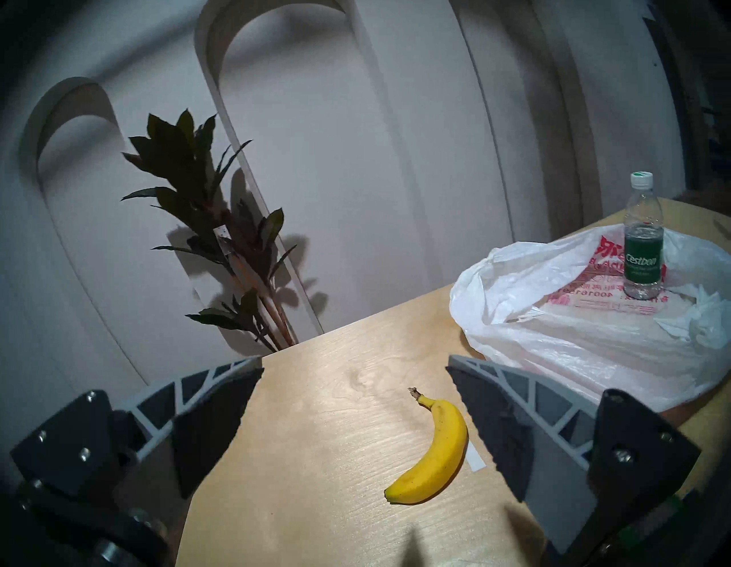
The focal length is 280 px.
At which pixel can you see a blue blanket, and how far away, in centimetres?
blue blanket not found
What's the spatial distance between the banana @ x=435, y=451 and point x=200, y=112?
156.4 cm
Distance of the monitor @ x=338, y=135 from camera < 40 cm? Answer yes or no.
not found
